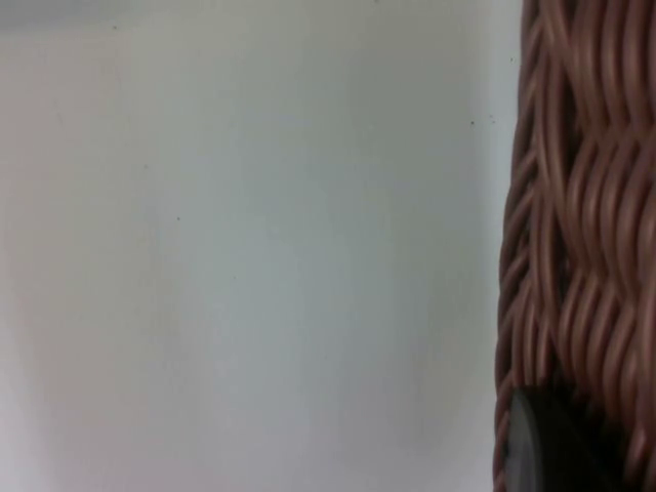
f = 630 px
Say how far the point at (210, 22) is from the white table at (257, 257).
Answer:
90 millimeters
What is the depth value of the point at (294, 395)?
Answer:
266 millimeters
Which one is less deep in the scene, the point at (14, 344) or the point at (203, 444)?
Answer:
the point at (14, 344)
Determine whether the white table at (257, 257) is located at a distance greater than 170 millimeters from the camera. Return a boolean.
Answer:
true
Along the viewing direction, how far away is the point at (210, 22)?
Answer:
232 millimeters
